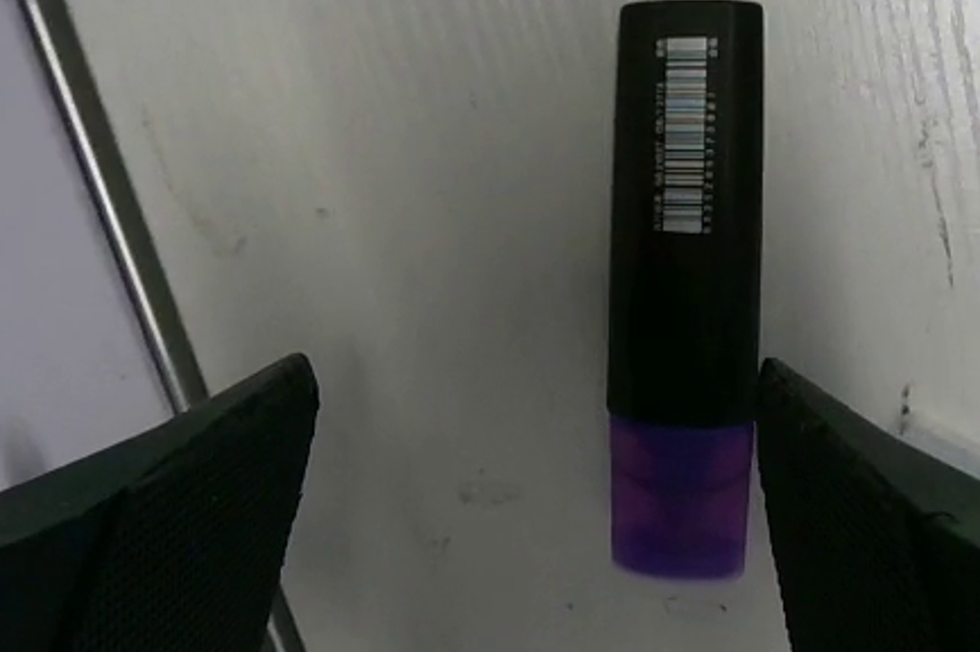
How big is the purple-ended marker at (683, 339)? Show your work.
True size ~ 10.4 cm
Endpoints: (677, 576), (692, 1)
Apparent size = sqrt((692 - 677)**2 + (576 - 1)**2) = 575 px
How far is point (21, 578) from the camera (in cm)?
7.0
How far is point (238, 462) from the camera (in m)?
0.12
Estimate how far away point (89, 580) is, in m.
0.08
